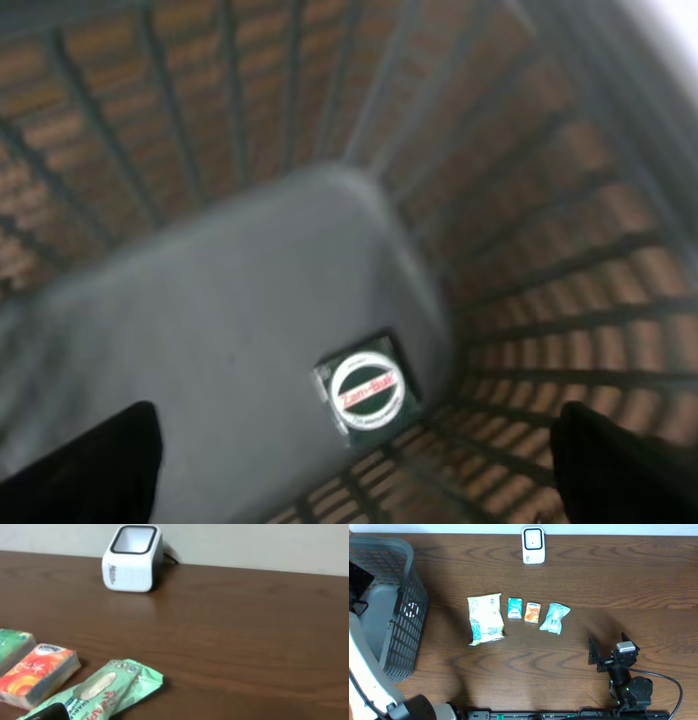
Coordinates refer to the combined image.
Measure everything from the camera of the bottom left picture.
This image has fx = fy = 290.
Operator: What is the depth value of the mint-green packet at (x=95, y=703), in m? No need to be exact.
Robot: Roughly 0.26 metres from the viewpoint.
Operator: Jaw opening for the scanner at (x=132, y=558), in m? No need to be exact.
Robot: Around 0.10 metres across.
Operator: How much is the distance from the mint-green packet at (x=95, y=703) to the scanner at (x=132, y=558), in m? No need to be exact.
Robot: Straight line: 0.28 metres.
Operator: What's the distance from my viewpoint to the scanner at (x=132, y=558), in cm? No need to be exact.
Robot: Looks like 48 centimetres.
